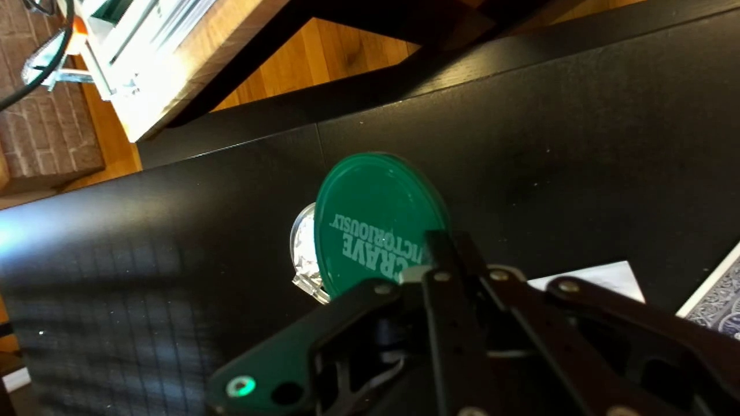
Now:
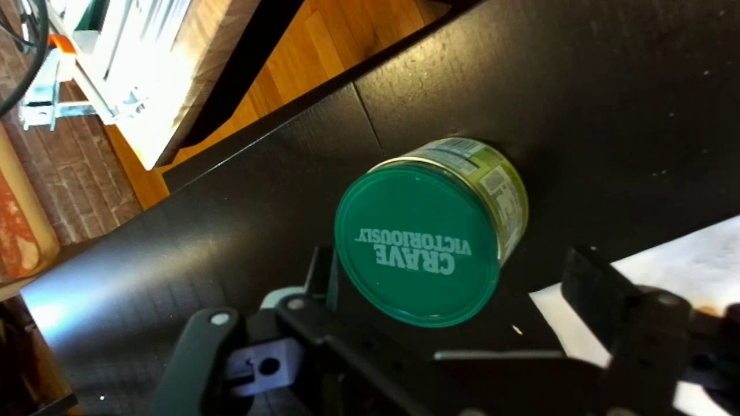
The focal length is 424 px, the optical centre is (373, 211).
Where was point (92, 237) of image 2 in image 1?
[44, 173]
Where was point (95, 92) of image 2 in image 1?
[100, 72]
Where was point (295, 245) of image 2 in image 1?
[248, 233]
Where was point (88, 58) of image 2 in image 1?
[99, 44]
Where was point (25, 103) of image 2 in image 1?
[32, 66]
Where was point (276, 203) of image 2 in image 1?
[239, 197]
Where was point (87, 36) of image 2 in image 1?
[102, 25]
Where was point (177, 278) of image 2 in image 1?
[140, 239]
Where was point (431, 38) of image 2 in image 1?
[379, 107]
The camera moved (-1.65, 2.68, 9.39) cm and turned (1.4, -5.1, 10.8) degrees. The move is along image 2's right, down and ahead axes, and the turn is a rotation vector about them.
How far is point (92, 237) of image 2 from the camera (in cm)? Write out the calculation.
In image 1: (44, 173)
Lens distortion: small
With the camera's turn undone = (44, 173) rotated by (-1.4, 5.1, -10.8) degrees = (100, 240)
Disparity in x = 100 - 92 = 8 px, too small to triangulate
Depth by eye ~ 199.8 cm
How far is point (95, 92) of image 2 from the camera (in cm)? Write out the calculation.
In image 1: (100, 72)
Lens distortion: small
With the camera's turn undone = (100, 72) rotated by (-1.4, 5.1, -10.8) degrees = (133, 137)
Disparity in y = 137 - 92 = 45 px
Pixels from centre = 137 - 211 = -74 px
Depth = (focal length * move down - pixels from centre * move ahead) / disparity = (424 * 2.68 - (-74) * 9.39) / 45 = (1136.32 - (-694.86)) / 45 = 1831.18 / 45 = 40.7 cm
